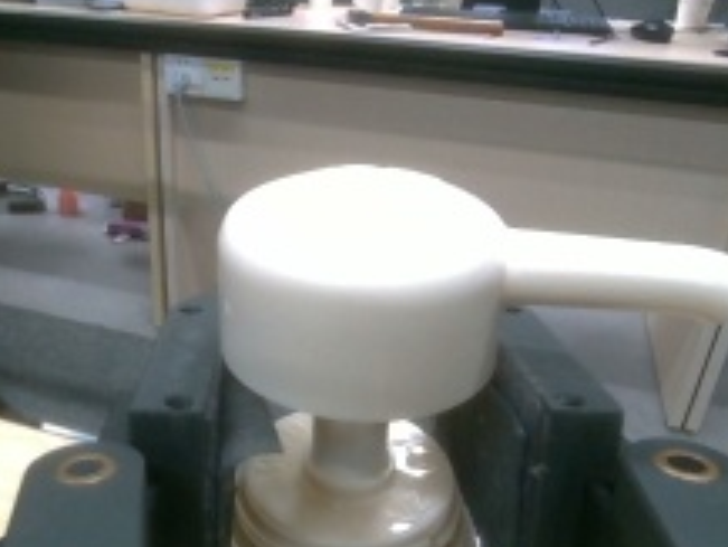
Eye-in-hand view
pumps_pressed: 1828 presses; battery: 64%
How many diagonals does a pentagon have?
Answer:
A pentagon has five diagonals.
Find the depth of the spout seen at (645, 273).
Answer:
8 cm
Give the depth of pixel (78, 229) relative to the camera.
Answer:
225 cm
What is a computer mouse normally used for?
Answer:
It is used to move a pointer and click on things on a computer screen.
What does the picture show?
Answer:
A white pump dispenser top with a spout pointing right sits between dark gripper parts, with an office desk in the background.
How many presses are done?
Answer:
1828 presses
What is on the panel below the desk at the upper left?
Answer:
A white power outlet
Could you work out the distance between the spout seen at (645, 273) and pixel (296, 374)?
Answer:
4 cm
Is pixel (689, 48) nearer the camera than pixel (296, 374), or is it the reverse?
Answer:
pixel (296, 374)
